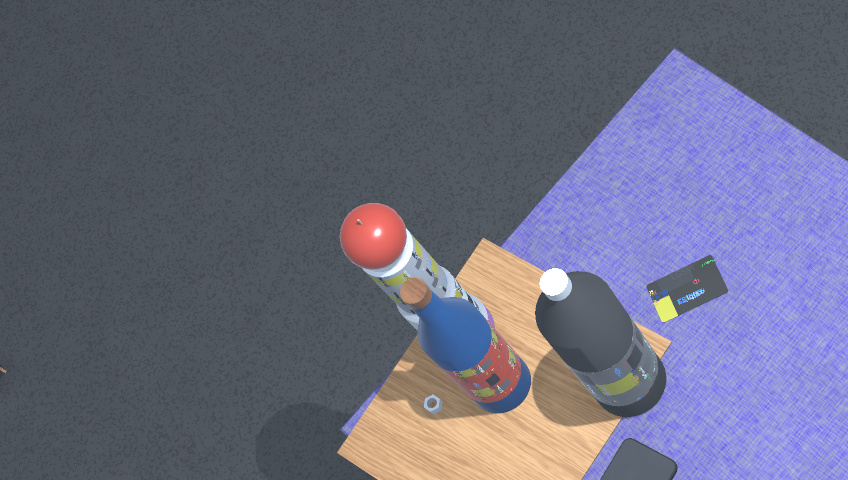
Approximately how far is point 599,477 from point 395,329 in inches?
38.94

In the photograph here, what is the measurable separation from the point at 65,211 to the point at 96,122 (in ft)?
0.601

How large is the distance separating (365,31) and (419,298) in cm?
145.9

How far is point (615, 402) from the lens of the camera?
83.75 inches

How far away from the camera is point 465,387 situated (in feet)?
7.076

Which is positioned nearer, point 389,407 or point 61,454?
point 389,407

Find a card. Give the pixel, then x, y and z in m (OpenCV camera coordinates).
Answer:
[687,288], at (0.311, 0.057, 2.213)

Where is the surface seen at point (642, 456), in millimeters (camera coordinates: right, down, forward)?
(250, 247, 2141)

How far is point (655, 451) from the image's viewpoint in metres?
2.139

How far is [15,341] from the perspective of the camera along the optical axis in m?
3.369

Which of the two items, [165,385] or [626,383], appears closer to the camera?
[626,383]

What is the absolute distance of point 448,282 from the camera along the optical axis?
2.159 m

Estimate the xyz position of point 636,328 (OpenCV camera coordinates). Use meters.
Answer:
(0.234, 0.098, 2.066)

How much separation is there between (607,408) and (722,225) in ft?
0.866

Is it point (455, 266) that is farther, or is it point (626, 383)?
point (455, 266)

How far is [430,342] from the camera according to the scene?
6.762ft

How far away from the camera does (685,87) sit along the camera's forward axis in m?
2.322

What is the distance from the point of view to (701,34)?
3127mm
